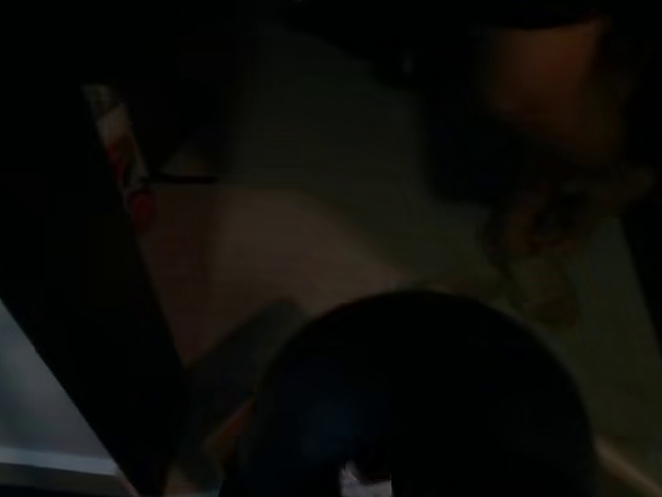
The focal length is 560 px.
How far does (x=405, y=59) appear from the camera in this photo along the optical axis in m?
0.98

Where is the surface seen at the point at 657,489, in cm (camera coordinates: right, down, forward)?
(24.4, 18.1, 42.4)

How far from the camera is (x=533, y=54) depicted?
1.377 ft

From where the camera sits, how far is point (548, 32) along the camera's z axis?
410 mm

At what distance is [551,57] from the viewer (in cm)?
42.3

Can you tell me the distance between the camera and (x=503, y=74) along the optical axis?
43.6 cm

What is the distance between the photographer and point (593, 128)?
19.90 inches

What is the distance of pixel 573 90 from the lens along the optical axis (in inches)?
18.05

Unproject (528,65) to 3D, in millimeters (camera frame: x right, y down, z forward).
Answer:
(144, -134, 426)

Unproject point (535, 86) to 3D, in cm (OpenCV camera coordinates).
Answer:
(15.4, -12.2, 43.9)

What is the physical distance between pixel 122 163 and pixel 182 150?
0.458 feet

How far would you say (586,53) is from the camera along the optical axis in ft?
1.42

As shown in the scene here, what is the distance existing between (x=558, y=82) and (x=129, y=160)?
59.4cm

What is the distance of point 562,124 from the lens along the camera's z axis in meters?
0.48
